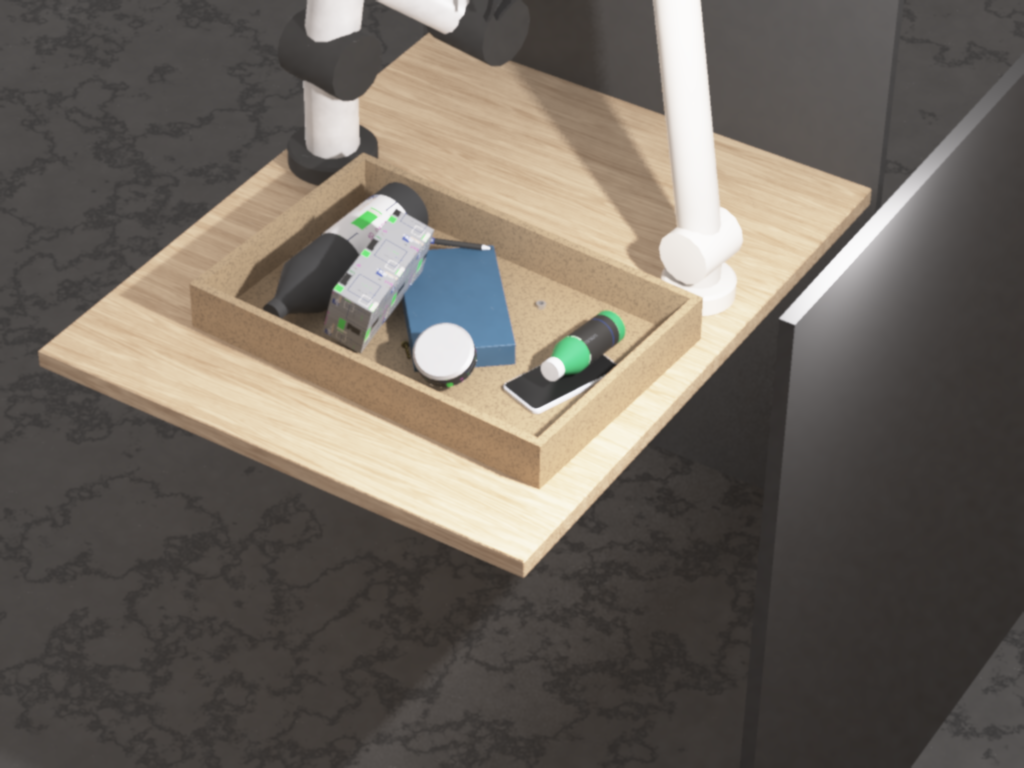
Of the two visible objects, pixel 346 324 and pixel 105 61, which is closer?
pixel 346 324

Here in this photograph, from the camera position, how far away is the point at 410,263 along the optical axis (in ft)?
13.460

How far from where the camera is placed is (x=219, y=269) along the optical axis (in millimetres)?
4156

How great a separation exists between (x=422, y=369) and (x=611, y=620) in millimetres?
817

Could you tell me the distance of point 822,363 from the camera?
3.433 metres

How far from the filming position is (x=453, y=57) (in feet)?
15.507

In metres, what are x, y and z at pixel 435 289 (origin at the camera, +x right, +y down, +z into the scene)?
(-0.109, -0.134, 4.185)

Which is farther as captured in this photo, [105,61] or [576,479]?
[105,61]

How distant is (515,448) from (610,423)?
0.182m

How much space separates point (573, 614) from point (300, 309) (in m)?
0.826

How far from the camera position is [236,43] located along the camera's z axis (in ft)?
19.632

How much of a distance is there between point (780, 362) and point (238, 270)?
1.106m

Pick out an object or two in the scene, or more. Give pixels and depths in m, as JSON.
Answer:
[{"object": "box", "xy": [462, 302], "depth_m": 4.162}, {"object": "bottle", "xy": [339, 251], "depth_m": 4.174}]

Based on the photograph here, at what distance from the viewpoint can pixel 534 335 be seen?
4.164 meters

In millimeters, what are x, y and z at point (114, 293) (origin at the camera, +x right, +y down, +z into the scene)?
(-572, -130, 4233)

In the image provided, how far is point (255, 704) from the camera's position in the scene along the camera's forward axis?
14.862 ft

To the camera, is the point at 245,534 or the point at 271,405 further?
the point at 245,534

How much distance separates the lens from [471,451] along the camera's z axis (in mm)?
3954
